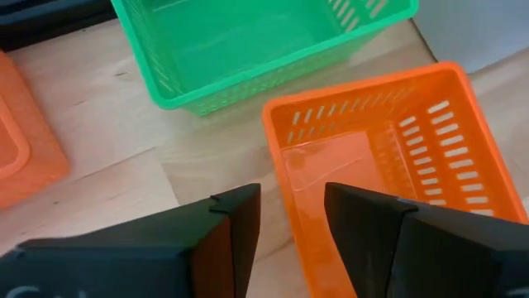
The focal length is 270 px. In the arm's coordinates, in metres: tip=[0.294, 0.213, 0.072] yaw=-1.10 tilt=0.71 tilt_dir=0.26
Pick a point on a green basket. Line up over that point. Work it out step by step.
Green basket: at (247, 50)
Spot straight below the gripper: (285, 202)
Error right in the picture ≈ -0.016 m
Error up in the picture ≈ 0.115 m
Picture right, in the arm's axes = (cos(yaw), sin(yaw)) = (cos(-1.10), sin(-1.10)) = (0.454, -0.891)
Picture up, in the arm's axes = (-sin(yaw), cos(yaw)) = (0.891, 0.454)
Move = error right * picture right + error up * picture up = -0.016 * (0.454, -0.891) + 0.115 * (0.891, 0.454) = (0.095, 0.066) m
New position = tip + move = (0.294, 0.213) + (0.095, 0.066) = (0.389, 0.279) m
Length of the move = sqrt(0.095^2 + 0.066^2) = 0.116 m
Already lined up (within 0.02 m)? 0.116 >= 0.02, so no
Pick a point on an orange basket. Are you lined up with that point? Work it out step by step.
Orange basket: at (388, 165)
Spot straight below the gripper: (285, 202)
Error right in the picture ≈ 0.086 m
Error up in the picture ≈ 0.034 m
Picture right, in the arm's axes = (cos(yaw), sin(yaw)) = (cos(-1.10), sin(-1.10)) = (0.454, -0.891)
Picture up, in the arm's axes = (-sin(yaw), cos(yaw)) = (0.891, 0.454)
Move = error right * picture right + error up * picture up = 0.086 * (0.454, -0.891) + 0.034 * (0.891, 0.454) = (0.069, -0.061) m
New position = tip + move = (0.294, 0.213) + (0.069, -0.061) = (0.363, 0.152) m
Length of the move = sqrt(0.069^2 + (-0.061)^2) = 0.092 m
Lined up (within 0.02 m)? 0.092 >= 0.02, so no
